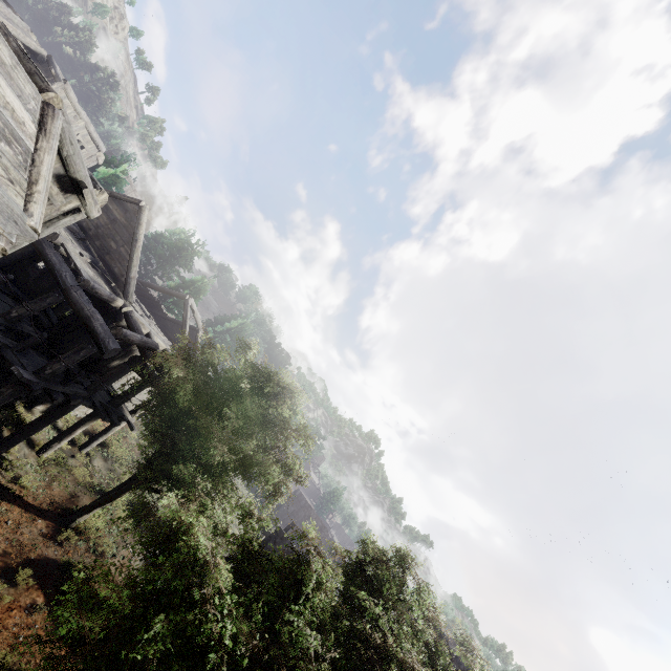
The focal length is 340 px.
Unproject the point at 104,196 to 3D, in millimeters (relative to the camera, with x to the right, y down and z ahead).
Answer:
(-5389, -3238, 7820)

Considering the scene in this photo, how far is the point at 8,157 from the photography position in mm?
4637

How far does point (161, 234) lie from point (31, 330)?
40.4 metres

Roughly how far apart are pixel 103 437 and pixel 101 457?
1.27 m

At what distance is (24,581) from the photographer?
31.3 ft

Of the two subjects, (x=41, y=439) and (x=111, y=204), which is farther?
(x=111, y=204)

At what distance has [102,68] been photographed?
59.8 metres

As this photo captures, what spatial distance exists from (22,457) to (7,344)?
206 inches

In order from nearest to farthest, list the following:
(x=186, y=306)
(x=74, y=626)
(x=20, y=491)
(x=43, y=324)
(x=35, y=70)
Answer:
1. (x=74, y=626)
2. (x=35, y=70)
3. (x=20, y=491)
4. (x=43, y=324)
5. (x=186, y=306)

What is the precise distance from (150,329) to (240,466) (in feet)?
27.8

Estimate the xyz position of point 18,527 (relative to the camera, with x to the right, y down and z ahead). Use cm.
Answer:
(-1011, 613, 1070)

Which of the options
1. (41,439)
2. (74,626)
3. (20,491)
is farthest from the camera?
(41,439)

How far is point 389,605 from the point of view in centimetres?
890

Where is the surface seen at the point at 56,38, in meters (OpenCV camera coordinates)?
(-45.78, -48.70, 54.97)

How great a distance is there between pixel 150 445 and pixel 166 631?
7.65 meters

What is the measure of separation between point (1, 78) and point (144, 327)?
12335 mm

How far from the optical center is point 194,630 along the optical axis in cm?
454

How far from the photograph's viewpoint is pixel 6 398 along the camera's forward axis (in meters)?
10.1

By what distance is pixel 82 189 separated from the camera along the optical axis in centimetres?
693

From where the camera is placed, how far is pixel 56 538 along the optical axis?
37.1 ft

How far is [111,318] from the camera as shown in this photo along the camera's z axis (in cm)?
1395

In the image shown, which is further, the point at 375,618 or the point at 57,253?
the point at 57,253

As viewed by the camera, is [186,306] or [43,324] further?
[186,306]
